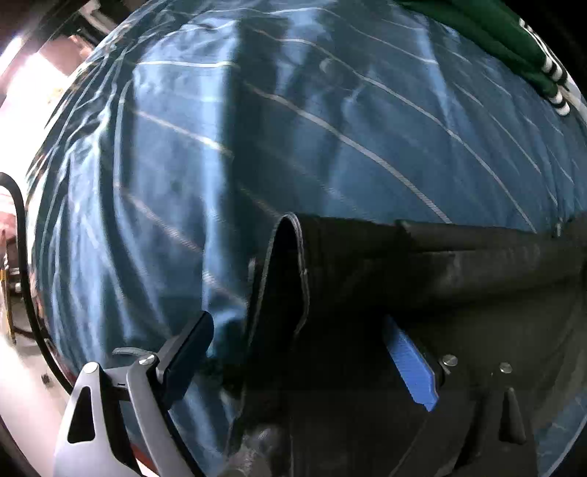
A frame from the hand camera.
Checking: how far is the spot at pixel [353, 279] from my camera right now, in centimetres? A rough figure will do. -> The camera is 9 centimetres from the spot at pixel [353, 279].
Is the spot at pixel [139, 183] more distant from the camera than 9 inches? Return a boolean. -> False
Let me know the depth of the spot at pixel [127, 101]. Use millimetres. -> That's 146 millimetres.
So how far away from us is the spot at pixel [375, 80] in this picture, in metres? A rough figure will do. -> Close to 0.13 metres.
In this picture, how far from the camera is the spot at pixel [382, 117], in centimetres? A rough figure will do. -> Looks like 13 centimetres.
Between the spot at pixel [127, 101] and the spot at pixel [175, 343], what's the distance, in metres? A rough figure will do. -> Estimated: 0.24 metres.
